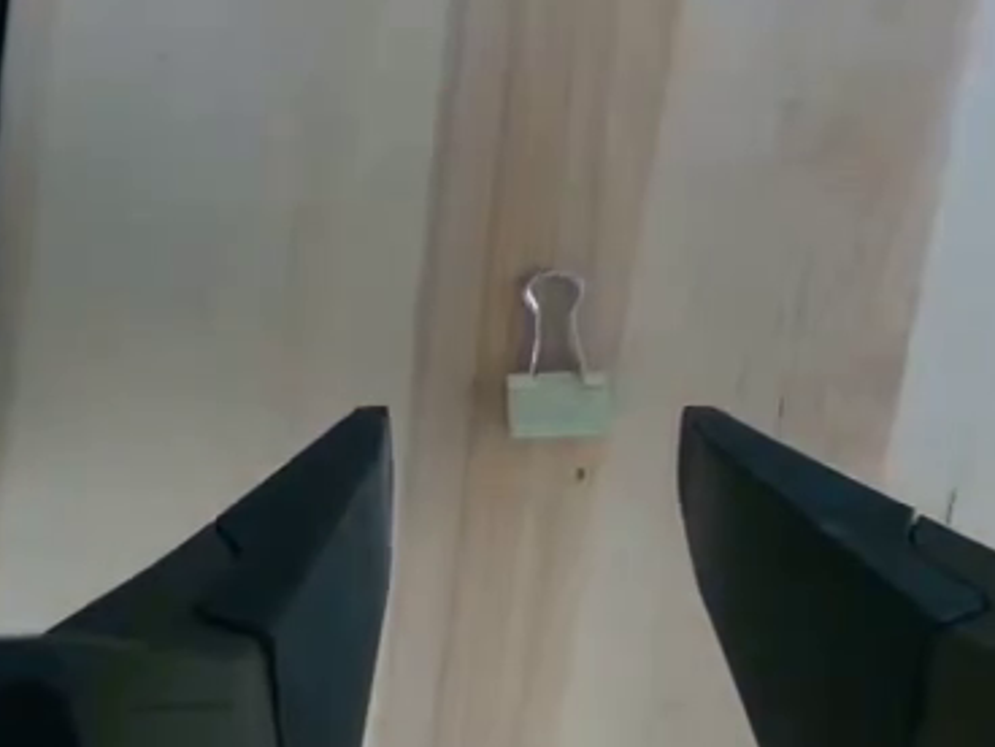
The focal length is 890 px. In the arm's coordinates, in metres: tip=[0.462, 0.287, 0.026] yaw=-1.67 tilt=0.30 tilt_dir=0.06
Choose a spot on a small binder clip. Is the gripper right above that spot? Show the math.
Small binder clip: at (555, 385)
Spot straight below the gripper: (548, 411)
Error right in the picture ≈ 0.002 m
Error up in the picture ≈ 0.004 m
Picture right, in the arm's axes = (cos(yaw), sin(yaw)) = (cos(-1.67), sin(-1.67)) = (-0.099, -0.995)
Picture up, in the arm's axes = (-sin(yaw), cos(yaw)) = (0.995, -0.099)
Move = error right · picture right + error up · picture up = 0.002 · (-0.099, -0.995) + 0.004 · (0.995, -0.099) = (0.004, -0.002) m
New position = tip + move = (0.462, 0.287) + (0.004, -0.002) = (0.466, 0.285) m
Length of the move = √(0.004² + (-0.002)²) = 0.004 m
Lined up (within 0.02 m)? 0.004 < 0.02, so yes
